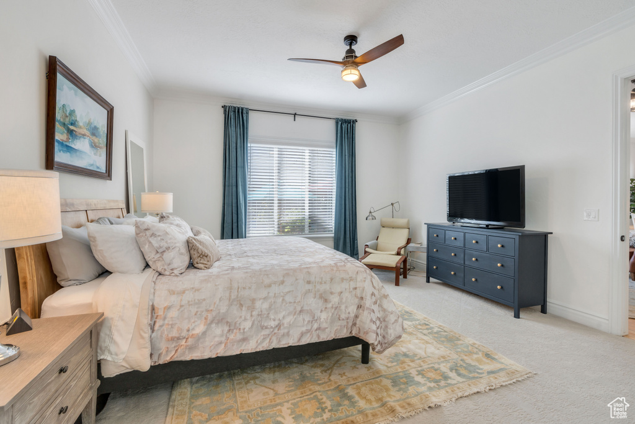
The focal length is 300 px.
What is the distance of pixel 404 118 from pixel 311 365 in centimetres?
490

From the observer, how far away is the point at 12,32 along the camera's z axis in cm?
152

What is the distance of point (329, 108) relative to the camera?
17.1 ft

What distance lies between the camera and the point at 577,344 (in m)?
2.51

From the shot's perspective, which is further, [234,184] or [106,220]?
[234,184]

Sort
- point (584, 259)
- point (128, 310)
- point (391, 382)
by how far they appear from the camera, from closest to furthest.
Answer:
point (128, 310)
point (391, 382)
point (584, 259)

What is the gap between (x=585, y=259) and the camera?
294 centimetres

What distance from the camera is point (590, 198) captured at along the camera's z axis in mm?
2900

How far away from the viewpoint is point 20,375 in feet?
3.15

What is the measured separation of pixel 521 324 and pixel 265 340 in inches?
101

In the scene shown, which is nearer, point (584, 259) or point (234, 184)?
point (584, 259)

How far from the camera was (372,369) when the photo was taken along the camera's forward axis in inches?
82.6

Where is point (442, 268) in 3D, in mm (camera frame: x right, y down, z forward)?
(1744, 788, 4152)

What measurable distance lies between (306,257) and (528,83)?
11.0 ft

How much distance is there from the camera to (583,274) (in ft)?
9.72

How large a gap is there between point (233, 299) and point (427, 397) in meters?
1.31

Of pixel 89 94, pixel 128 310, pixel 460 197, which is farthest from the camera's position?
pixel 460 197

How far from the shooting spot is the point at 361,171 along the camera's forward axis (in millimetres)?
5602

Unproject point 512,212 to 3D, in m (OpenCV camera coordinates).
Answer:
(2.20, 0.01, 3.36)

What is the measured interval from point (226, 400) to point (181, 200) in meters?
3.46

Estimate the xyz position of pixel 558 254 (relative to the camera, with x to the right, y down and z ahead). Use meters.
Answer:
(2.57, 0.45, 3.17)

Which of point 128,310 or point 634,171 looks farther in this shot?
point 634,171

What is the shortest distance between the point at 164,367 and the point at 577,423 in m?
2.29
